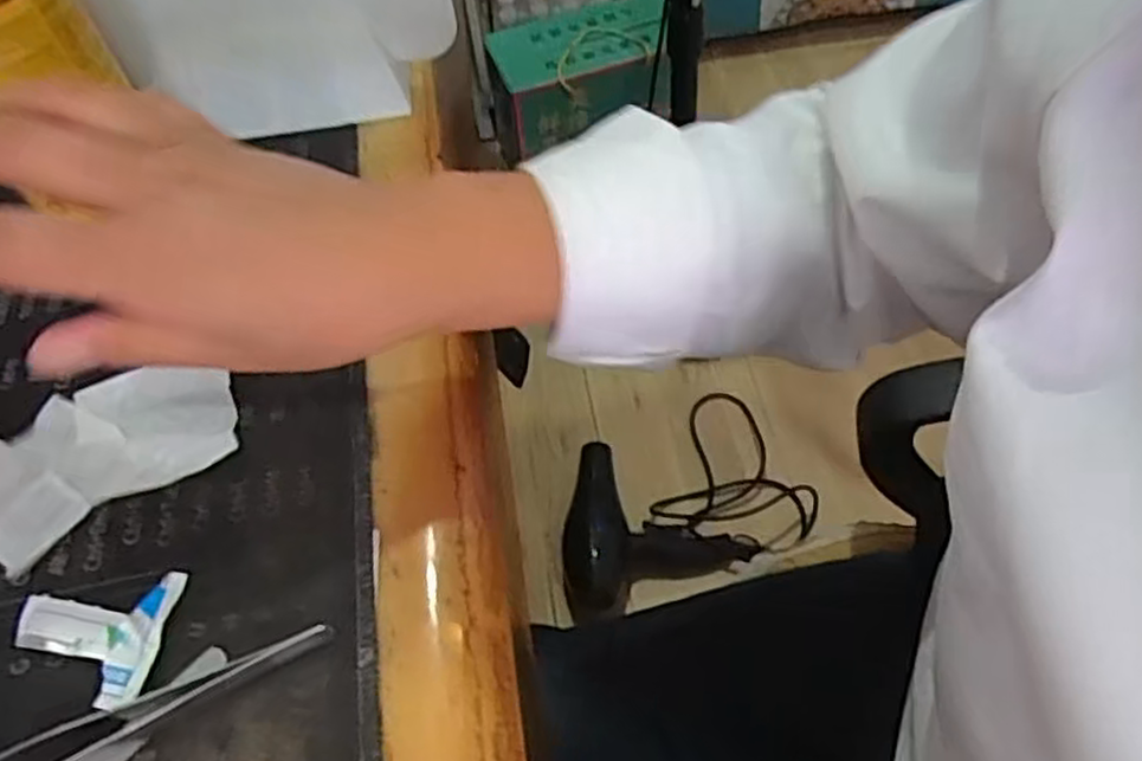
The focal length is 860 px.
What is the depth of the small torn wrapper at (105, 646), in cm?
28.6
